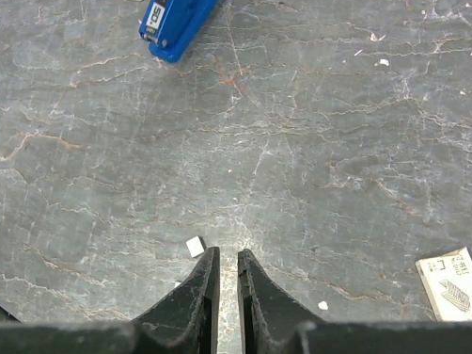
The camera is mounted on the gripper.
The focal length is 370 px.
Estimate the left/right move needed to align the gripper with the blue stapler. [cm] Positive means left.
+4.1
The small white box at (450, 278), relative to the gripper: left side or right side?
right
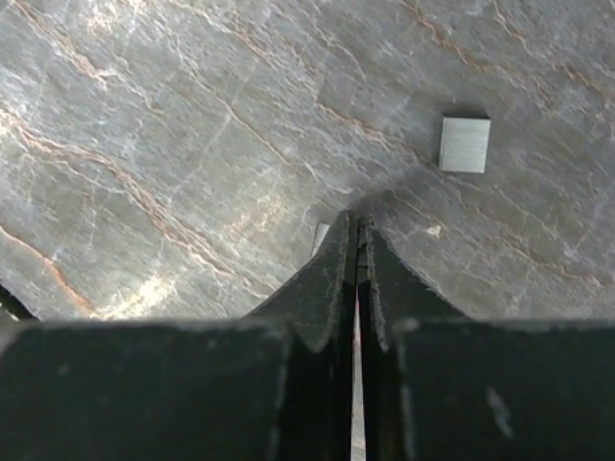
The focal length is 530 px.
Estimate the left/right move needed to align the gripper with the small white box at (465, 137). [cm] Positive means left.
-2.9
